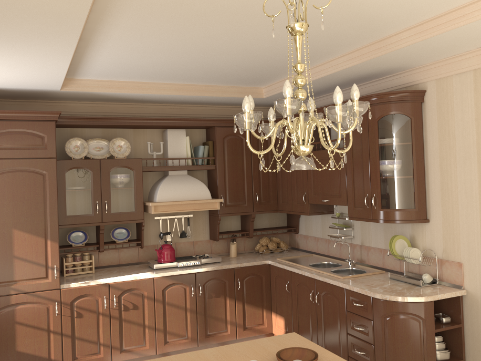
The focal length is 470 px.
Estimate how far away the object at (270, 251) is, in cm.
522.1
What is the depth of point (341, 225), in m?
4.46
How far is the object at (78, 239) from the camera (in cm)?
446.7
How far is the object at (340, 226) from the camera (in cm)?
448.2
